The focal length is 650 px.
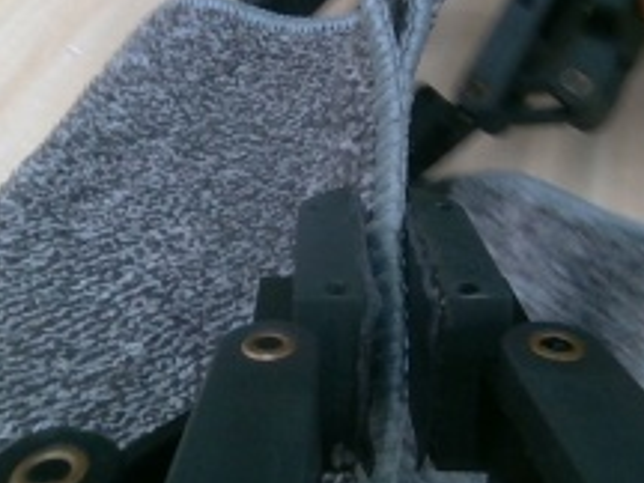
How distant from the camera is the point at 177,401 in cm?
11.5

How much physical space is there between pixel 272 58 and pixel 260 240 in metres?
0.07

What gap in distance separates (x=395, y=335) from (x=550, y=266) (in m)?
0.09

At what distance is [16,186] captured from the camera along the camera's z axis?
0.497 feet

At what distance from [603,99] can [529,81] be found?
1.7cm

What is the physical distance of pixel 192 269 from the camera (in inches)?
5.44

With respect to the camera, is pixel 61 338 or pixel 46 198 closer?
pixel 61 338

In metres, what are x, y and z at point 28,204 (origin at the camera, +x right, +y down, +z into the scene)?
(-0.068, -0.009, 0.148)

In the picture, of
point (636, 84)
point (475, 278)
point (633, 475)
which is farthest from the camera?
point (636, 84)

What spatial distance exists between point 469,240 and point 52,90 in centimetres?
15.2

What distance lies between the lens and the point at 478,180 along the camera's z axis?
0.630 ft

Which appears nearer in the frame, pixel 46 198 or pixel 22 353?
pixel 22 353

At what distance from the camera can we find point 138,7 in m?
0.21

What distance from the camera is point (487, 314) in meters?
0.07

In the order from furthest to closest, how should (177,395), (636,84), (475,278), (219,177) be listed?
(636,84)
(219,177)
(177,395)
(475,278)

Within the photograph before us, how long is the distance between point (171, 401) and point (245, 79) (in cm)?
9.8

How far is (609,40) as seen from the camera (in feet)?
0.46

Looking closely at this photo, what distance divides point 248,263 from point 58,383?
4.5cm

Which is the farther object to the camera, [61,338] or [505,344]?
[61,338]

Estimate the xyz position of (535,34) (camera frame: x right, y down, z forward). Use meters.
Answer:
(0.049, -0.048, 0.147)

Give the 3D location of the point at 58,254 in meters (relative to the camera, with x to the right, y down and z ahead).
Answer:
(-0.057, 0.003, 0.138)

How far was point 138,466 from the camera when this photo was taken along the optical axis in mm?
62

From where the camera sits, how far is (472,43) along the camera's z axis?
22.4cm
